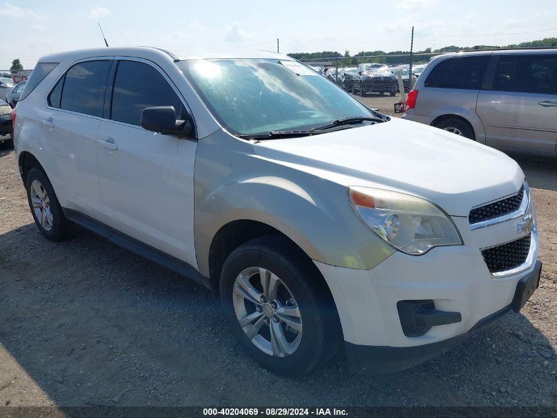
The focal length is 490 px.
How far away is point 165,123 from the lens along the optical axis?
119 inches

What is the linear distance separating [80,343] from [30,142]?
2431mm

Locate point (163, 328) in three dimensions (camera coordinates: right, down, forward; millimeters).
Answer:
(-818, 847, 3453)

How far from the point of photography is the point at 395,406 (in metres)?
2.62

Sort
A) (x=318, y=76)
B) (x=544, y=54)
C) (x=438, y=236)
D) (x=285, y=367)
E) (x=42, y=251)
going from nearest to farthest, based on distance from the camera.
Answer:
1. (x=438, y=236)
2. (x=285, y=367)
3. (x=318, y=76)
4. (x=42, y=251)
5. (x=544, y=54)

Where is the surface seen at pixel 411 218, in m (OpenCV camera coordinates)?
(0.64, 0.05, 2.33)

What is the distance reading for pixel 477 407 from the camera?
258cm

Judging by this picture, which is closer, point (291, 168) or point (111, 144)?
point (291, 168)

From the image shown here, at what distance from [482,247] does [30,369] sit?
275cm

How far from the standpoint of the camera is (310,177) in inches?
98.8

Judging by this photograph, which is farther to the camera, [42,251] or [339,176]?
[42,251]

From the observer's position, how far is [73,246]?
504 cm

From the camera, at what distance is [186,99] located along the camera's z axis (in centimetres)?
321

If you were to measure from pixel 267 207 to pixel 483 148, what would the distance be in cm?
166

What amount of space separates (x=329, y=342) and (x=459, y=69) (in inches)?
269

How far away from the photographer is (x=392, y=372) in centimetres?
244

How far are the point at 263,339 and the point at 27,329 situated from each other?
1.81 metres

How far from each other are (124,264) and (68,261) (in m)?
0.59

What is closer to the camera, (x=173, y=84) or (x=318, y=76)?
(x=173, y=84)

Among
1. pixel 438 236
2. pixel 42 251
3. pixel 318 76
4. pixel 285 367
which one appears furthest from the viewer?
pixel 42 251

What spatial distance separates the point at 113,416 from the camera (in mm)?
2609

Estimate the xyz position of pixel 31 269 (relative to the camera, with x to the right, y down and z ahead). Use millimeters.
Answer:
(-2297, 559, 4535)

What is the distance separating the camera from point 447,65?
8.16 meters
